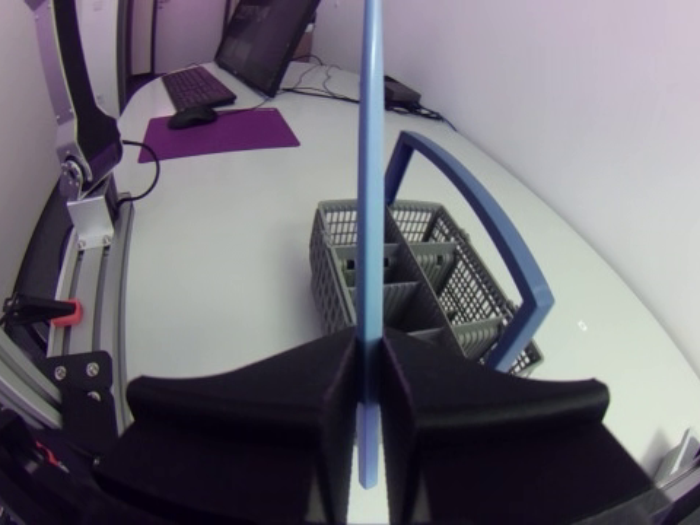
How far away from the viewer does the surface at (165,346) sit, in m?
0.310 metres.

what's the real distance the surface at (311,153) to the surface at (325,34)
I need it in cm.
154.6 centimetres.

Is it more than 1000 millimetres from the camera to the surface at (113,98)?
Yes.

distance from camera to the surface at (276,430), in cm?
4.2 centimetres.

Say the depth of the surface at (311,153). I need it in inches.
26.0 inches.

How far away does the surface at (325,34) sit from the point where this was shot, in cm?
167.7 centimetres.

